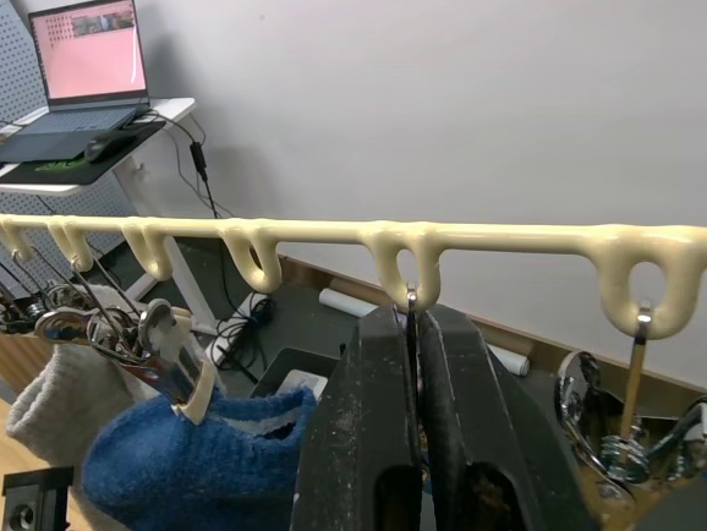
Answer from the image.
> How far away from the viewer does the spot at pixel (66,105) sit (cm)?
112.3 centimeters
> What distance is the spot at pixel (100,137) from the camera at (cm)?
91.5 centimeters
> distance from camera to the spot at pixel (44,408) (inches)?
6.4 inches
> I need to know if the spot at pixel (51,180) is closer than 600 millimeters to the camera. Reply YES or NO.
NO
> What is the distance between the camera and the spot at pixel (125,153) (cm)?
93.5 centimeters
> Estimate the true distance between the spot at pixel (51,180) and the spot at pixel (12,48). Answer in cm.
56.3 centimeters
